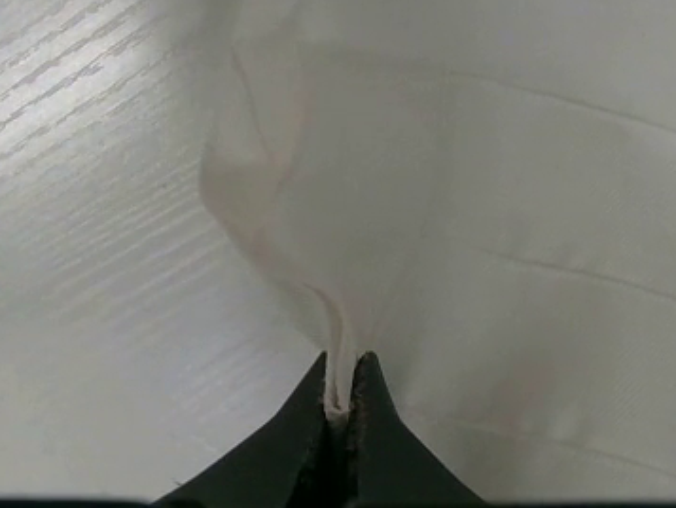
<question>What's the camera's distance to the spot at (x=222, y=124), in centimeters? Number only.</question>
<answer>17.3</answer>
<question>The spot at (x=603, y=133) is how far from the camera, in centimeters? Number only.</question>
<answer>18.1</answer>
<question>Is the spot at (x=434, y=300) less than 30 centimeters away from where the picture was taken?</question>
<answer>yep</answer>
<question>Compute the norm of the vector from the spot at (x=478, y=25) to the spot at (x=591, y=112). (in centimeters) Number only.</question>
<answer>3.6</answer>
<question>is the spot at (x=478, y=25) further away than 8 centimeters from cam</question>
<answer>yep</answer>
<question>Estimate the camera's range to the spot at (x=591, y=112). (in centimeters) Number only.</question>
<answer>17.8</answer>
